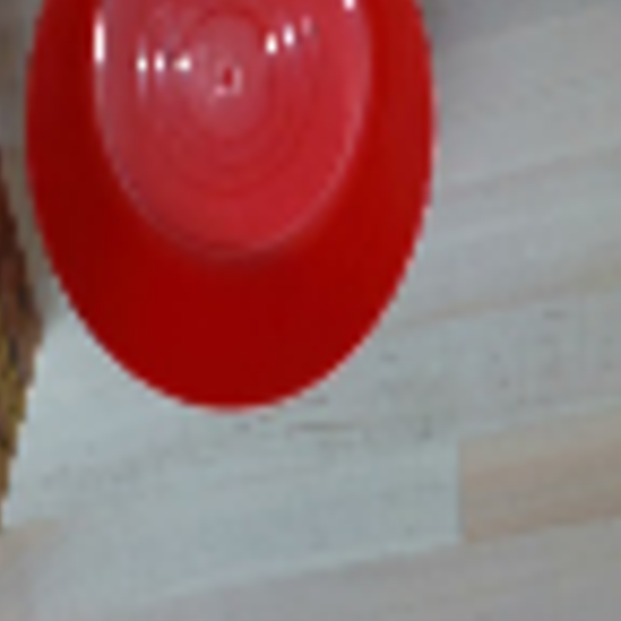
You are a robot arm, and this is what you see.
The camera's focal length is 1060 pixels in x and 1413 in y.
- What's the distance from my viewpoint to point (x=375, y=176), in centimetres? Leave out the unit.
= 33.1
- For my depth test, please say which of point (x=168, y=539) and point (x=219, y=47) is the farther object.
= point (x=168, y=539)
- What's the straight distance from point (x=418, y=599) over to point (x=375, y=176), in centimetres? Leave out the unit.
= 13.6
